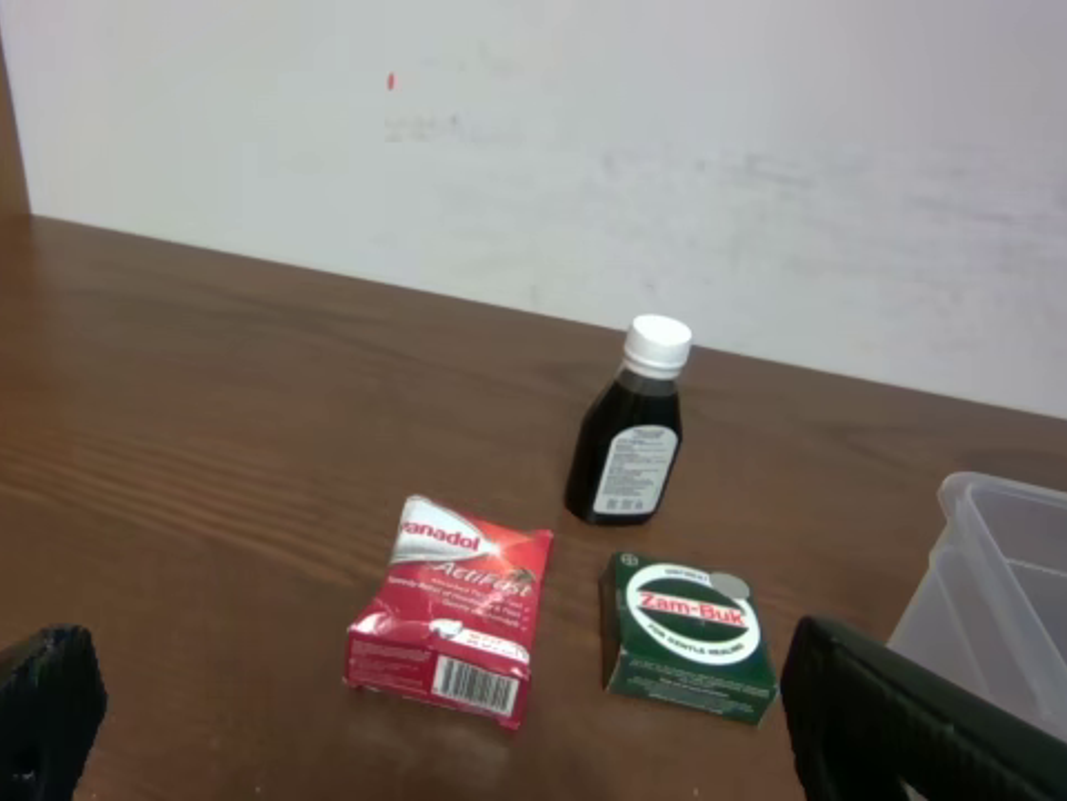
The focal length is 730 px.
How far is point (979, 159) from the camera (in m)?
0.483
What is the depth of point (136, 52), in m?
0.598
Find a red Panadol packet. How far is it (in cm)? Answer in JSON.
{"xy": [443, 633], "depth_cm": 26.7}
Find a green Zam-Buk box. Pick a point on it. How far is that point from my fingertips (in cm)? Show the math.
Where the fingertips would meet: at (419, 657), depth ≈ 9.5 cm
Green Zam-Buk box: at (683, 646), depth ≈ 28.7 cm
Ahead = object depth - fingertip depth = 28.7 - 9.5 = 19.2 cm
Right of the fingertips ≈ 10.3 cm
Down from the fingertips ≈ 6.4 cm
Straight-line distance = √(ahead² + right² + down²) = √(19.2² + 10.3² + 6.4²) = 22.7 cm
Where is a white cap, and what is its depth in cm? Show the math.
Position in the image: (659, 337)
Edges: (628, 339), (688, 355)
Size in pixels = √((688 - 628)² + (355 - 339)²) = 62 px
Actual size ≈ 2.8 cm
Depth = focal length × actual size / size in pixels = 730 × 2.8 / 62 = 33.0 cm
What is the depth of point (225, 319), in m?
0.552
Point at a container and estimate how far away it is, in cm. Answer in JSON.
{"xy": [1014, 626], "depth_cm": 21.9}
